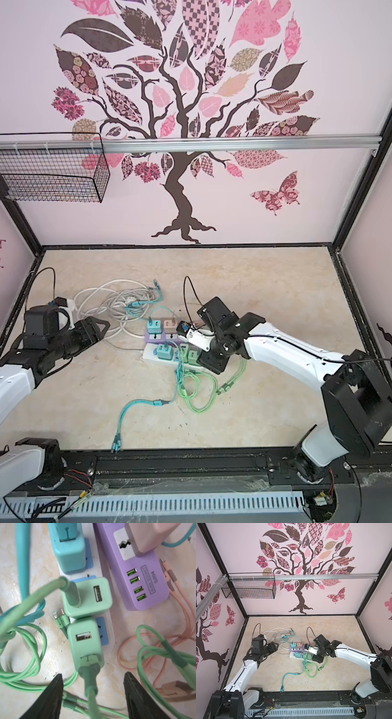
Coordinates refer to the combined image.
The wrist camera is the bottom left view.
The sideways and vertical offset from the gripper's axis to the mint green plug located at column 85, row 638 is 1 centimeter to the left and 3 centimeters up.
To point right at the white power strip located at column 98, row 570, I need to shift 1 centimeter to the right and 7 centimeters up.
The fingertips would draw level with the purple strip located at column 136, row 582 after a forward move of 8 centimeters.
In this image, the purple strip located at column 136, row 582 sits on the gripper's right.
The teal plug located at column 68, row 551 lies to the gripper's left.
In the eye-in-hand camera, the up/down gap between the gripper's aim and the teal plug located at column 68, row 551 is 9 centimeters up.
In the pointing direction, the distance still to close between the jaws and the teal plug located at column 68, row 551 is 4 centimeters.
